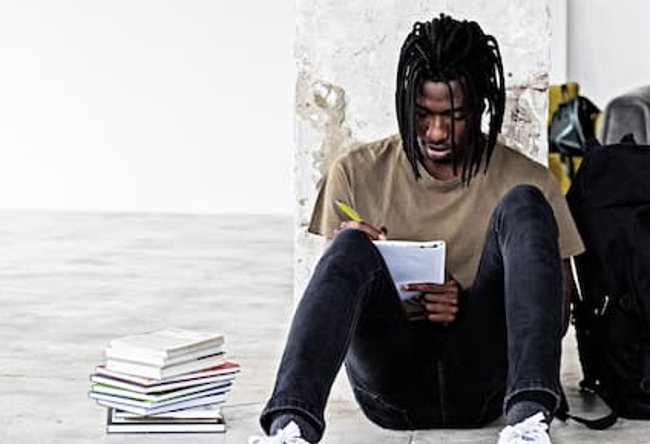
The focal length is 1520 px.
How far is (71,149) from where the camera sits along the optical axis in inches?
332

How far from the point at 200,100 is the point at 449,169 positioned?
551 centimetres

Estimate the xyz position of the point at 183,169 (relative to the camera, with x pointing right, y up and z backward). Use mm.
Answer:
(-782, 291, -8385)

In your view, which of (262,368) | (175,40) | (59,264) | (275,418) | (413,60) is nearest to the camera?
(275,418)

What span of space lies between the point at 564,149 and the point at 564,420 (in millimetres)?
4201

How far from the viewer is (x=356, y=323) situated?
2.64 meters

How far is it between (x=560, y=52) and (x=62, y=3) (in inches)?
108

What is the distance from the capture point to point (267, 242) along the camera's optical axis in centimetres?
689

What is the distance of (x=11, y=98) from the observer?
8495mm

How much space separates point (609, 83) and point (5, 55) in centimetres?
333

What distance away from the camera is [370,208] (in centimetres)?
297

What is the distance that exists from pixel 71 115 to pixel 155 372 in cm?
559

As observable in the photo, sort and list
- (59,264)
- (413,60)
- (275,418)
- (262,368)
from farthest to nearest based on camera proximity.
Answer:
(59,264), (262,368), (413,60), (275,418)

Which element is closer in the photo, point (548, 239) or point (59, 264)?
point (548, 239)

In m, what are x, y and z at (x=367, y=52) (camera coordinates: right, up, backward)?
(0.09, 0.38, -3.41)

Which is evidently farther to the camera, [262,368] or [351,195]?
[262,368]

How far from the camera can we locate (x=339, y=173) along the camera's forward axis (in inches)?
117

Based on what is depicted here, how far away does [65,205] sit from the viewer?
27.7ft

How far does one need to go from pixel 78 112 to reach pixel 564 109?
9.12ft

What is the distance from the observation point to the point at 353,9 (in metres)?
3.40

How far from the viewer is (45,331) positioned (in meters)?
4.40

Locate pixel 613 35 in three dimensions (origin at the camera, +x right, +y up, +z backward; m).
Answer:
(1.56, 1.01, -8.24)

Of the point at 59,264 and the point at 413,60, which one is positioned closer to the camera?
the point at 413,60
